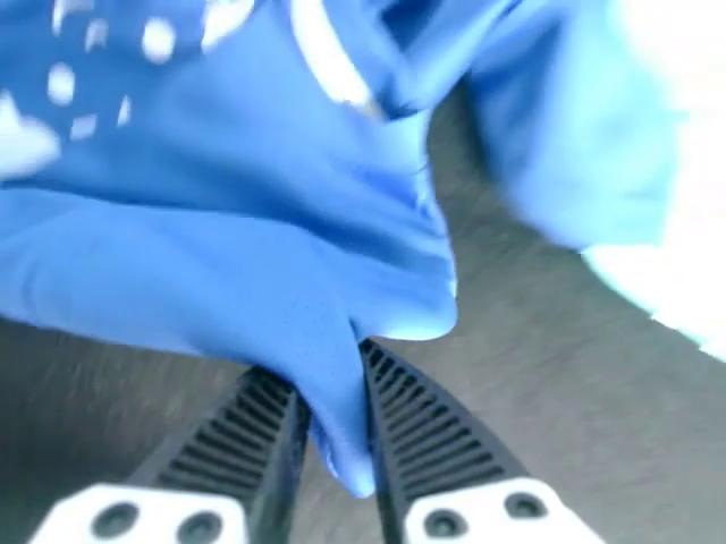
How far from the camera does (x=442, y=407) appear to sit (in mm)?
100

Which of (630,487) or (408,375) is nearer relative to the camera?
(408,375)

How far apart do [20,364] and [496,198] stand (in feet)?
0.699

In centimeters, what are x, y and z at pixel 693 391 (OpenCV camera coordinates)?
(16.3, 6.1, 25.0)

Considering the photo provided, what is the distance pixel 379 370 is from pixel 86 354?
0.501 feet

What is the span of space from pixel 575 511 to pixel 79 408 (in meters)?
0.226

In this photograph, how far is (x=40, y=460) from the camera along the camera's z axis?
0.698ft

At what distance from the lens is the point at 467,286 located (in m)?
0.233

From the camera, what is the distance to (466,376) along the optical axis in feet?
0.771

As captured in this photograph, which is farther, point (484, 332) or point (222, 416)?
point (484, 332)

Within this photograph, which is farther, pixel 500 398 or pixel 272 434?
pixel 500 398

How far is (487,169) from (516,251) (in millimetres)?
40

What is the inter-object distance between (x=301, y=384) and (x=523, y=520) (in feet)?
0.179

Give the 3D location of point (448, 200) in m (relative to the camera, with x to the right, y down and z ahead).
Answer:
(0.041, -0.029, 0.230)

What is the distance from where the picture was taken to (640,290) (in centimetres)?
24.3

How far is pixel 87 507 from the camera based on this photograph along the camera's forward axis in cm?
7.3

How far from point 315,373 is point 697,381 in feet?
0.733

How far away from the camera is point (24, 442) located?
0.694 feet

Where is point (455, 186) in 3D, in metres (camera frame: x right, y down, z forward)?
(0.044, -0.035, 0.231)

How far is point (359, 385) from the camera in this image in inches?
4.54

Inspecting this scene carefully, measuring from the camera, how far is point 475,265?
0.766 feet
